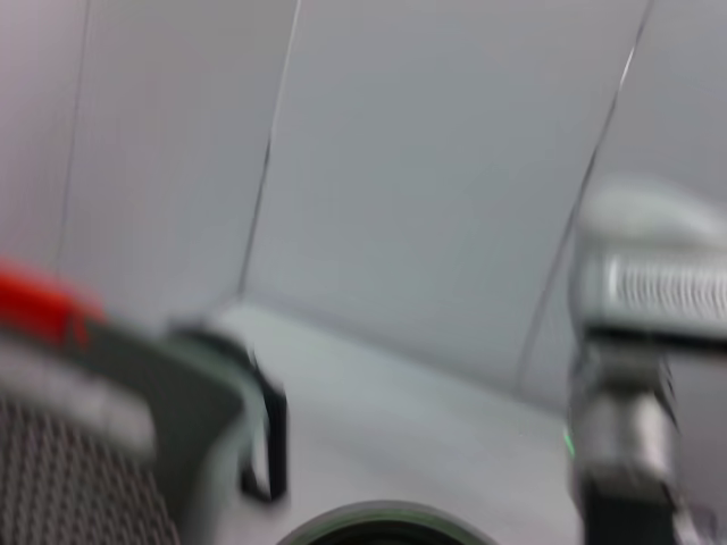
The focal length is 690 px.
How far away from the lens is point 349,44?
855 mm

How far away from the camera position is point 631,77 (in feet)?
2.58

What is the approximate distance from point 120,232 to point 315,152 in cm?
33.1

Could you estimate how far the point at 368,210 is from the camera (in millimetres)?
898

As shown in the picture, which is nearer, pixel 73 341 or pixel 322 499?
pixel 73 341

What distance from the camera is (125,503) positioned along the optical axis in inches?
15.15

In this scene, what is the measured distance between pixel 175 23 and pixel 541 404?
62.2cm

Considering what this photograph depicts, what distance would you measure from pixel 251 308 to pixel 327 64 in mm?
346

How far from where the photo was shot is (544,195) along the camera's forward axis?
33.01 inches

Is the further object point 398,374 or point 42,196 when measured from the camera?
point 398,374

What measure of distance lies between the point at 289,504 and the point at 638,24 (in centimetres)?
62.7

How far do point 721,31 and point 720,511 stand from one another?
1.852 ft

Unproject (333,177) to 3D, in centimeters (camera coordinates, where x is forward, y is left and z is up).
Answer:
(90.0, 3.1, 13.0)

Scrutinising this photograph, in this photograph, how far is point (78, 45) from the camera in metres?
0.51

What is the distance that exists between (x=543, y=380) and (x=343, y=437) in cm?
30.1

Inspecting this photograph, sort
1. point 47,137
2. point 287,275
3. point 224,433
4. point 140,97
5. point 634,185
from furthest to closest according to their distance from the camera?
1. point 287,275
2. point 634,185
3. point 140,97
4. point 47,137
5. point 224,433

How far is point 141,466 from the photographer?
385 mm

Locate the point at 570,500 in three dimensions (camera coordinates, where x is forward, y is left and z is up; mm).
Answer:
(720, -220, -231)

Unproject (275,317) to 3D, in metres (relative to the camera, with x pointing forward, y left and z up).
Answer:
(0.966, 0.114, -0.056)

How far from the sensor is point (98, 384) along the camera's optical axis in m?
0.38

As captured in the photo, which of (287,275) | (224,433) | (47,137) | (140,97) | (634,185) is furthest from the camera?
(287,275)

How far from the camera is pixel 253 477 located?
553mm

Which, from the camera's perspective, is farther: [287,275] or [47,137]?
[287,275]
